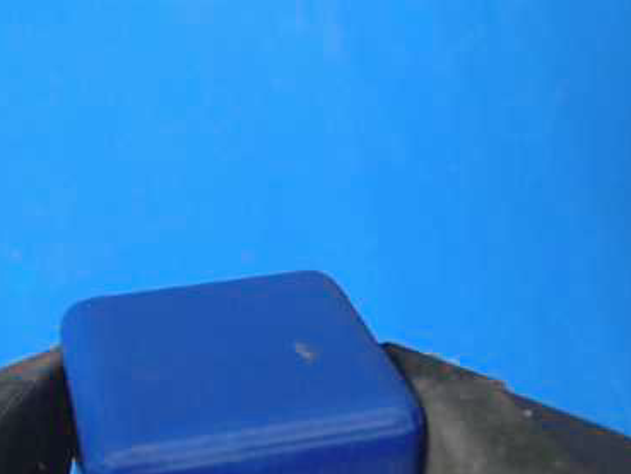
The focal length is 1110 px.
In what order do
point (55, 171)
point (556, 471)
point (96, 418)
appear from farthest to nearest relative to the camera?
point (55, 171) > point (96, 418) > point (556, 471)

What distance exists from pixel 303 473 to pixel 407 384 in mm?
21

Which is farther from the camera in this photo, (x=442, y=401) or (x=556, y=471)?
(x=442, y=401)

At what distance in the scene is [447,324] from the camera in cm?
47.2

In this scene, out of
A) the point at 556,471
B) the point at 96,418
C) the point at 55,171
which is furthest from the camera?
the point at 55,171

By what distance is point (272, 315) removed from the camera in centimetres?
13.5

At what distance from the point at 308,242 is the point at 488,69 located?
0.118 meters

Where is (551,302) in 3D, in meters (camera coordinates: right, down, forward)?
(0.101, 0.028, 0.484)

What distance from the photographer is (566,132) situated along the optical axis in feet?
1.675

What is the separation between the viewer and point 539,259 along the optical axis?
48.9cm

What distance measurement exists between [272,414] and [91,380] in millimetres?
22

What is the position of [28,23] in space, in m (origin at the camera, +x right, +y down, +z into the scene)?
(-0.123, -0.092, 0.475)

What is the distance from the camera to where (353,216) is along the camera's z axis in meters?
0.478

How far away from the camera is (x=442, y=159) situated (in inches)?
19.45

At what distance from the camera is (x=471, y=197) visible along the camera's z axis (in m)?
0.492

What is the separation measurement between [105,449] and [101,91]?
1.238 ft

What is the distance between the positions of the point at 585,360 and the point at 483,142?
0.105 metres

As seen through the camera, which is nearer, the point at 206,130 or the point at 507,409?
the point at 507,409

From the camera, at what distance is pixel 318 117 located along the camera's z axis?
489mm

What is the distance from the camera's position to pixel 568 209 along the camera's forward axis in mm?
499

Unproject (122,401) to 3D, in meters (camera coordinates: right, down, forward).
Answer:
(-0.021, 0.018, 0.118)

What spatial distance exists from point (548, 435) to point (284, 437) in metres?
0.026

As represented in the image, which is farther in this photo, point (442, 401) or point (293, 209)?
point (293, 209)
